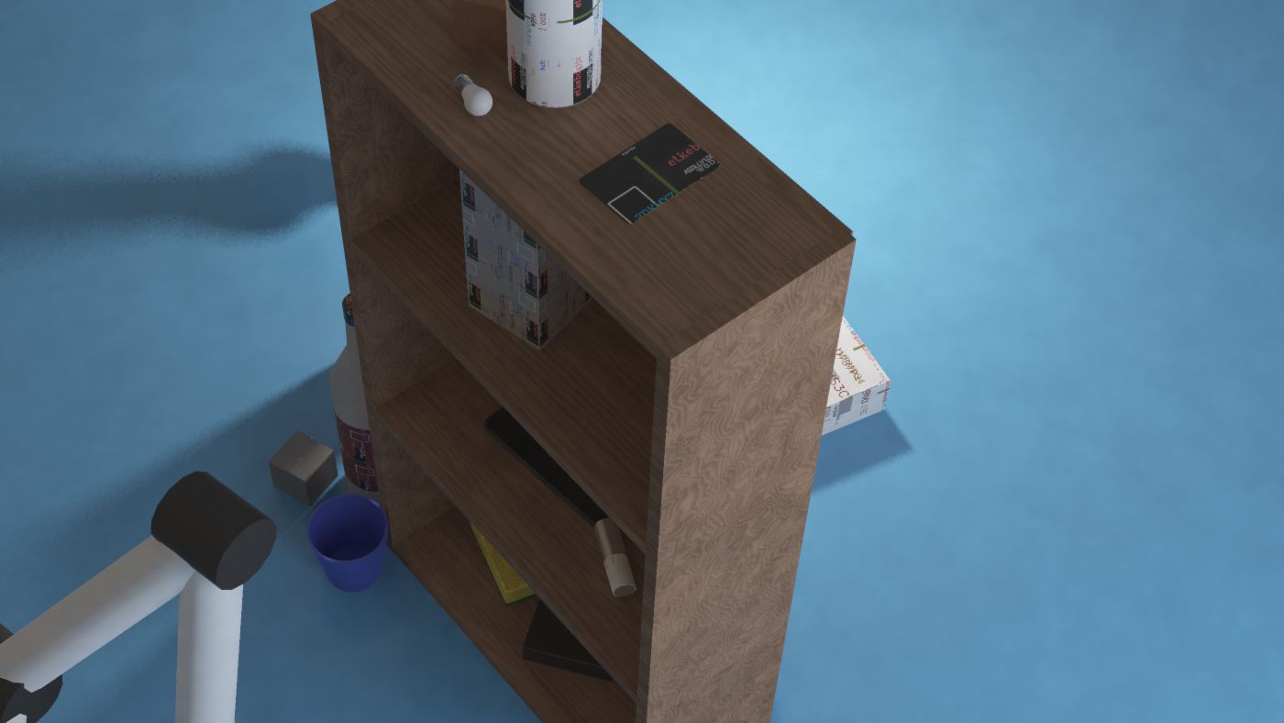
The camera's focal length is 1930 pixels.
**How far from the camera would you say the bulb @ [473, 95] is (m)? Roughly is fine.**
1.3

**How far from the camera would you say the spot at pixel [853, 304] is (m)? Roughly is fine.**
2.2

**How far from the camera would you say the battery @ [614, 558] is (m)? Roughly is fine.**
1.7

